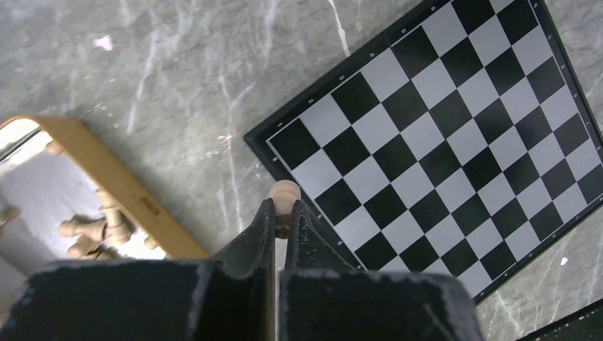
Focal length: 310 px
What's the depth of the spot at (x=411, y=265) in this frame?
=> about 29.1 centimetres
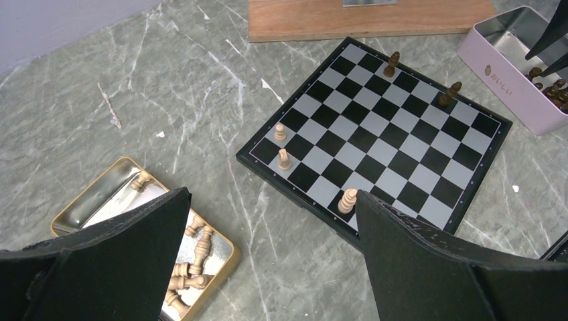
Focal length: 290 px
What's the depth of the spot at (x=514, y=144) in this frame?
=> about 41.3 centimetres
